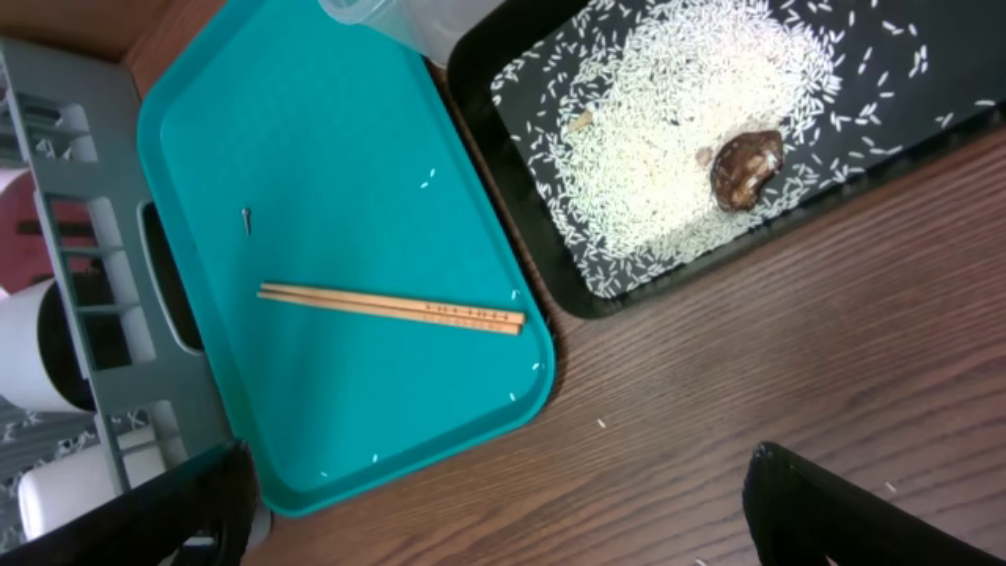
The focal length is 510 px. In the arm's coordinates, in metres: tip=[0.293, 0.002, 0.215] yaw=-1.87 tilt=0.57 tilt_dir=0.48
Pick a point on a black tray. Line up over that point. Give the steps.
Black tray: at (965, 41)
Going straight down, the gripper lands at: (657, 330)
Offset right in the image ≈ 0.134 m
Offset up in the image ≈ 0.142 m
Image right, in the arm's axes = (cos(yaw), sin(yaw)) = (cos(-1.87), sin(-1.87)) = (-0.295, -0.956)
Image up, in the arm's axes = (-sin(yaw), cos(yaw)) = (0.956, -0.295)
Move = offset right * image right + offset up * image up = 0.134 * (-0.295, -0.956) + 0.142 * (0.956, -0.295) = (0.096, -0.170) m
Target = tip + move = (0.293, 0.002) + (0.096, -0.170) = (0.389, -0.168) m
Length of the move = sqrt(0.096^2 + (-0.170)^2) = 0.195 m
Already lined up (within 0.02 m)? 0.195 >= 0.02, so no
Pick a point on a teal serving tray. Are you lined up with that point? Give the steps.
Teal serving tray: at (299, 132)
Going straight down, the gripper lands at: (657, 330)
Offset right in the image ≈ -0.284 m
Offset up in the image ≈ 0.145 m
Image right, in the arm's axes = (cos(yaw), sin(yaw)) = (cos(-1.87), sin(-1.87)) = (-0.295, -0.956)
Image up, in the arm's axes = (-sin(yaw), cos(yaw)) = (0.956, -0.295)
Move = offset right * image right + offset up * image up = -0.284 * (-0.295, -0.956) + 0.145 * (0.956, -0.295) = (0.222, 0.229) m
Target = tip + move = (0.293, 0.002) + (0.222, 0.229) = (0.515, 0.231) m
Length of the move = sqrt(0.222^2 + 0.229^2) = 0.319 m
Lined up (within 0.02 m)? 0.319 >= 0.02, so no
